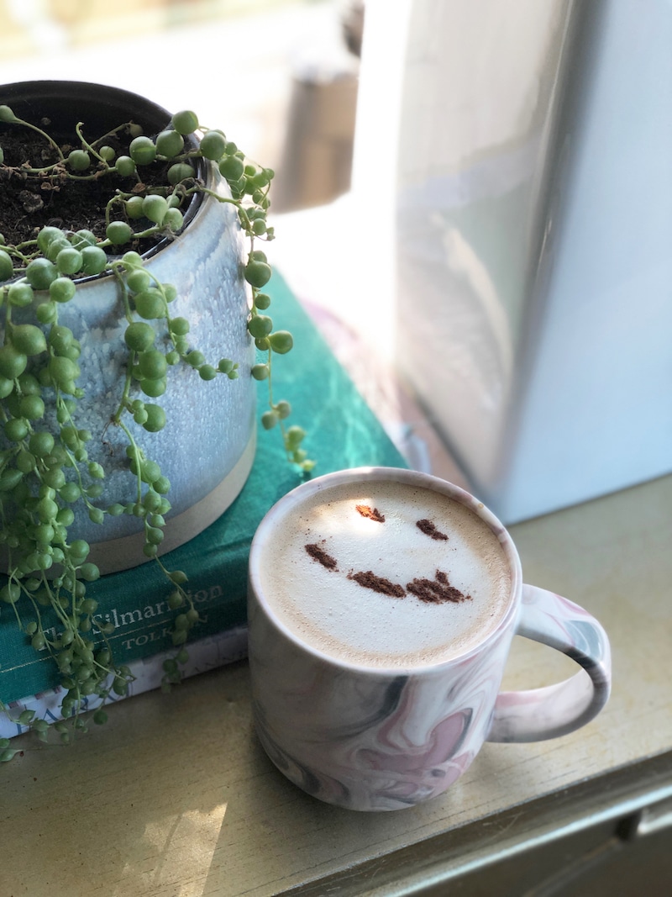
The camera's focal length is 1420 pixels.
Question: Measure the width of the mug handle at column 565, row 694 from the image.
[A] 6.1 cm
[B] 3.5 cm
Answer: [B] 3.5 cm

Question: Measure the width of the latte at column 384, row 574 from the image.
[A] 12.8 cm
[B] 7.9 cm
Answer: [B] 7.9 cm

